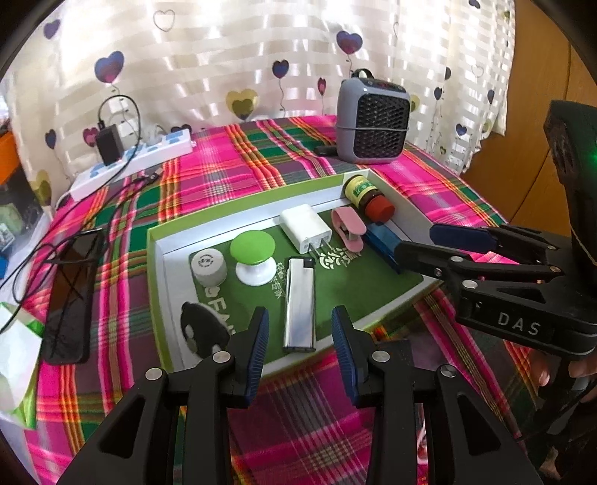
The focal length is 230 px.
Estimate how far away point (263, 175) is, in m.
0.279
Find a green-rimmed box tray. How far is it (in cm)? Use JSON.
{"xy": [359, 282], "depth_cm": 18.5}
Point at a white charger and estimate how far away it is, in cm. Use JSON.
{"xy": [303, 226], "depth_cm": 19.6}
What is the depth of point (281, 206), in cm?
22.2
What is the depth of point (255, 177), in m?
0.276
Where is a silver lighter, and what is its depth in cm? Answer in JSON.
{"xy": [299, 325], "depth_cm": 14.9}
